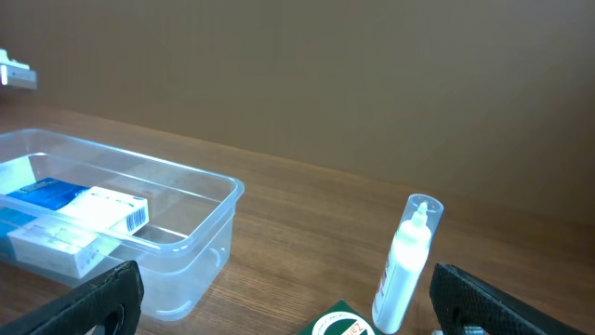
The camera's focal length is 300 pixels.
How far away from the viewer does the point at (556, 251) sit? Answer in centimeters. 46.6
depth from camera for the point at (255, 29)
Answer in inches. 22.2
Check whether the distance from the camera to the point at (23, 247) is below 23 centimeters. no
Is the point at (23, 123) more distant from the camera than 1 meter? no
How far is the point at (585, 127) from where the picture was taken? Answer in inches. 19.3
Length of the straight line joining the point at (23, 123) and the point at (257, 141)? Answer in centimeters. 51.3
